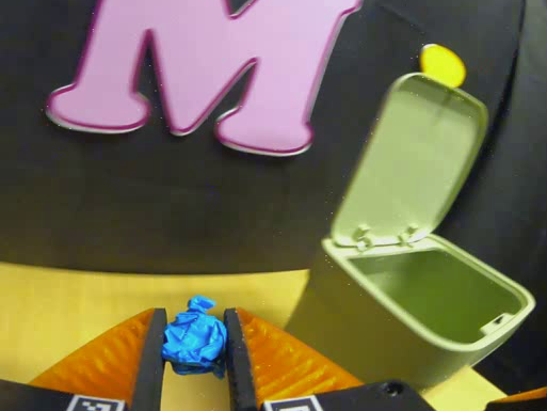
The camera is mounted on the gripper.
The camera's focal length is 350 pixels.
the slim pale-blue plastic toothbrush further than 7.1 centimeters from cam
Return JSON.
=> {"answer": null}
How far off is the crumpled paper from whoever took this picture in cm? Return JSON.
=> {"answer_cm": 11.9}
